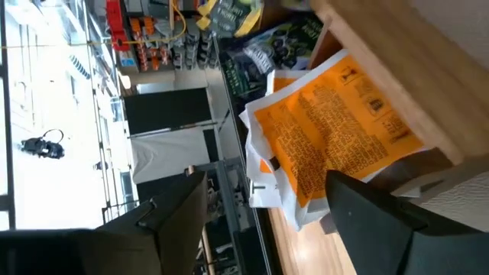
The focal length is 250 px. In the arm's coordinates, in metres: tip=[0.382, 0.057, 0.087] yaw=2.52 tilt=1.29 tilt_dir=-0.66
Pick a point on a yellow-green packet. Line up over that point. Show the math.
Yellow-green packet: pixel (228, 15)
Going straight down, the gripper lands at: (301, 178)
Gap right in the image: about -0.129 m
Gap up in the image: about 0.087 m
Image right, in the arm's axes = (cos(yaw), sin(yaw)) = (cos(2.52), sin(2.52)) = (-0.813, 0.582)
Image up, in the arm's axes = (-sin(yaw), cos(yaw)) = (-0.582, -0.813)
Move = gap right * image right + gap up * image up = -0.129 * (-0.813, 0.582) + 0.087 * (-0.582, -0.813) = (0.054, -0.146) m
Target = tip + move = (0.382, 0.057) + (0.054, -0.146) = (0.436, -0.089) m
Length of the move = sqrt(0.054^2 + (-0.146)^2) = 0.156 m
Lined up already (within 0.02 m)? 0.156 >= 0.02, so no
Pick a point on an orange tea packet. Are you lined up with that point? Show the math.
Orange tea packet: pixel (335, 125)
Going straight down, the gripper lands at: (301, 178)
Gap right in the image: about -0.005 m (measured parallel to the ground, though from here the point appears right of the landing spot)
Gap up in the image: about 0.022 m
Image right, in the arm's axes = (cos(yaw), sin(yaw)) = (cos(2.52), sin(2.52)) = (-0.813, 0.582)
Image up, in the arm's axes = (-sin(yaw), cos(yaw)) = (-0.582, -0.813)
Move = gap right * image right + gap up * image up = -0.005 * (-0.813, 0.582) + 0.022 * (-0.582, -0.813) = (-0.009, -0.021) m
Target = tip + move = (0.382, 0.057) + (-0.009, -0.021) = (0.373, 0.036) m
Length of the move = sqrt((-0.009)^2 + (-0.021)^2) = 0.023 m
Lined up (within 0.02 m)? 0.023 >= 0.02, so no
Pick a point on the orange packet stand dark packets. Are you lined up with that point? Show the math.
Orange packet stand dark packets: pixel (267, 50)
Going straight down, the gripper lands at: (301, 178)
Gap right in the image: about -0.083 m
Gap up in the image: about 0.059 m
Image right, in the arm's axes = (cos(yaw), sin(yaw)) = (cos(2.52), sin(2.52)) = (-0.813, 0.582)
Image up, in the arm's axes = (-sin(yaw), cos(yaw)) = (-0.582, -0.813)
Move = gap right * image right + gap up * image up = -0.083 * (-0.813, 0.582) + 0.059 * (-0.582, -0.813) = (0.033, -0.096) m
Target = tip + move = (0.382, 0.057) + (0.033, -0.096) = (0.415, -0.039) m
Length of the move = sqrt(0.033^2 + (-0.096)^2) = 0.102 m
Lined up (within 0.02 m)? 0.102 >= 0.02, so no
